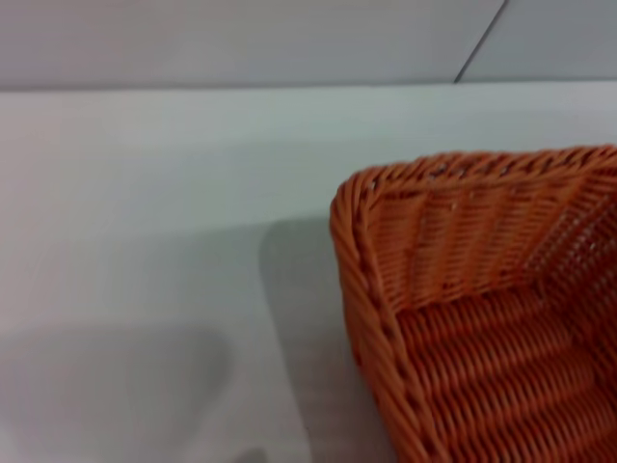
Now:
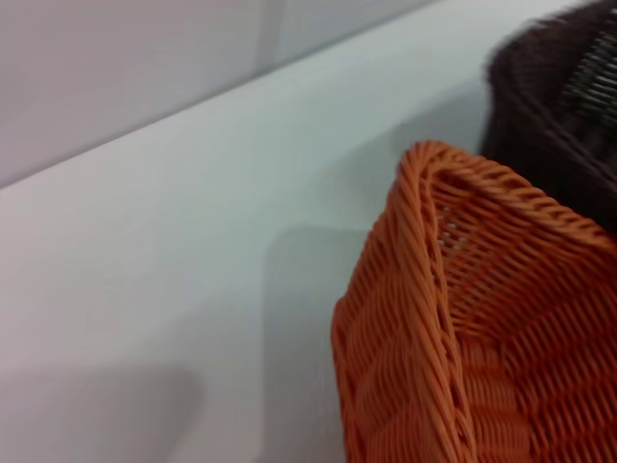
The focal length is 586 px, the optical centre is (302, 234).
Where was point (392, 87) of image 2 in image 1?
[571, 135]
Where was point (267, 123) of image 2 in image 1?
[440, 120]
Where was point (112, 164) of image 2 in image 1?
[287, 100]
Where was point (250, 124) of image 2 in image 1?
[423, 115]
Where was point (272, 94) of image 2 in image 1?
[453, 96]
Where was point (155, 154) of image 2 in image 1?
[328, 107]
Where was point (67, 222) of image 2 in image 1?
[230, 134]
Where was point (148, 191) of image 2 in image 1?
[312, 137]
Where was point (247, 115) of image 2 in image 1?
[423, 105]
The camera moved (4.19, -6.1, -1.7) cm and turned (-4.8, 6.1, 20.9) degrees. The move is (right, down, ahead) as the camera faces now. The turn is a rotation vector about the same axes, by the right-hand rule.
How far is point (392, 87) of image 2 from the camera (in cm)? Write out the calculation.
Same point in image 1: (571, 135)
Lens distortion: small
With the camera's turn undone = (571, 135) rotated by (4.8, -6.1, -20.9) degrees = (445, 12)
Shift in y = 12 - 87 = -75 px
Pixels from centre = 12 - 234 = -222 px
Depth = (focal length × move down - pixels from centre × move ahead) / shift = (586 × (-6.1) - (-222) × (-1.7)) / (-75) = (-3574.6 - 377.4) / (-75) = -3952 / (-75) = 52.7 cm
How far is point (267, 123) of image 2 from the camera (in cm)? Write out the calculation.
Same point in image 1: (440, 120)
Lens distortion: small
With the camera's turn undone = (440, 120) rotated by (4.8, -6.1, -20.9) degrees = (321, 40)
Shift in y = 40 - 123 = -83 px
Pixels from centre = 40 - 234 = -194 px
Depth = (focal length × move down - pixels from centre × move ahead) / shift = (586 × (-6.1) - (-194) × (-1.7)) / (-83) = (-3574.6 - 329.8) / (-83) = -3904.4 / (-83) = 47.0 cm
